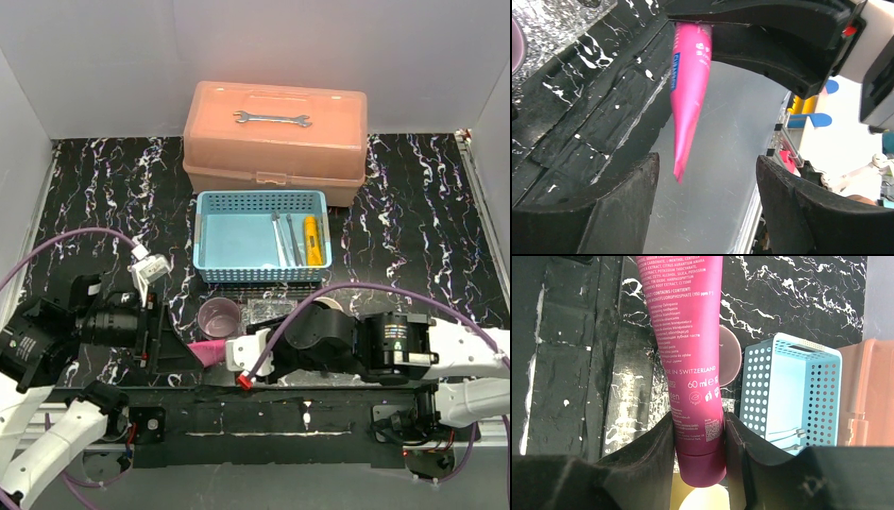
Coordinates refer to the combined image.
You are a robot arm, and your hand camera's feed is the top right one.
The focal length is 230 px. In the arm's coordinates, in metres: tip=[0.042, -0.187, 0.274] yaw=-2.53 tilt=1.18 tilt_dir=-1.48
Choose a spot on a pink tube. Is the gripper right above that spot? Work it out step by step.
Pink tube: pixel (689, 79)
Spot straight below the gripper: (562, 147)
Offset right in the image ≈ -0.009 m, ignoring height (the point only appears right of the landing spot because of the viewpoint)
Offset up in the image ≈ 0.050 m
Image right, in the arm's axes = (cos(yaw), sin(yaw)) = (cos(-2.53), sin(-2.53)) = (-0.819, -0.574)
Image up, in the arm's axes = (-sin(yaw), cos(yaw)) = (0.574, -0.819)
Move = offset right × image right + offset up × image up = -0.009 × (-0.819, -0.574) + 0.050 × (0.574, -0.819) = (0.036, -0.036) m
Goal = tip + move = (0.042, -0.187) + (0.036, -0.036) = (0.078, -0.223) m
Length of the move = √(0.036² + (-0.036)²) = 0.051 m
Lined up (within 0.02 m)? 0.051 ≥ 0.02, so no
